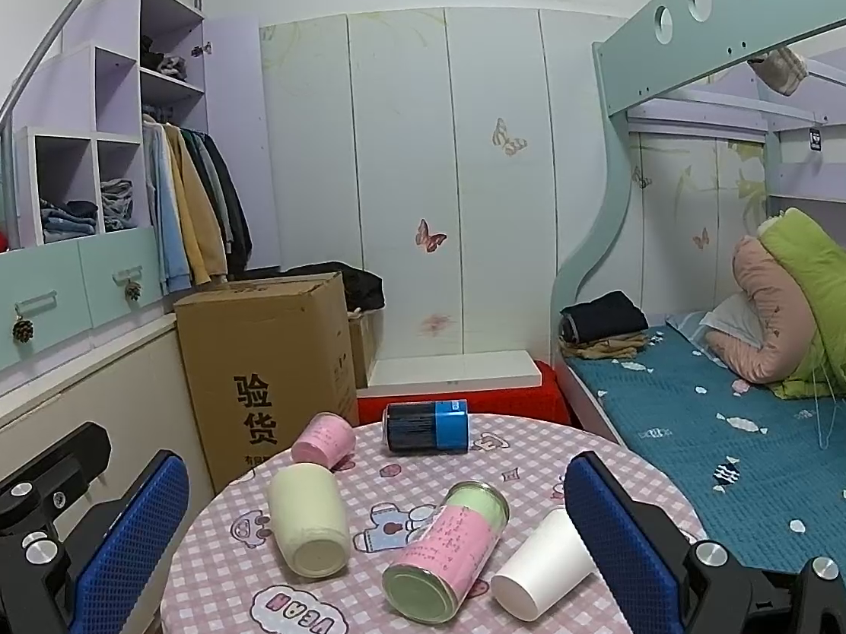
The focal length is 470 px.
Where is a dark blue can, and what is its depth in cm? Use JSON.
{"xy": [425, 426], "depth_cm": 58.9}
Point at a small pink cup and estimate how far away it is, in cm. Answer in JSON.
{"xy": [325, 439], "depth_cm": 57.6}
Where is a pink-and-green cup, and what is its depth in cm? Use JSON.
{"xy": [446, 550], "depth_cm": 33.7}
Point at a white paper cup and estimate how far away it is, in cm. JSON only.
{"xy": [541, 565], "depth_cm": 31.3}
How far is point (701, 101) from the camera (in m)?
1.179
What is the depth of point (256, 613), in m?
0.352
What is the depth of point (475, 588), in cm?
36.2
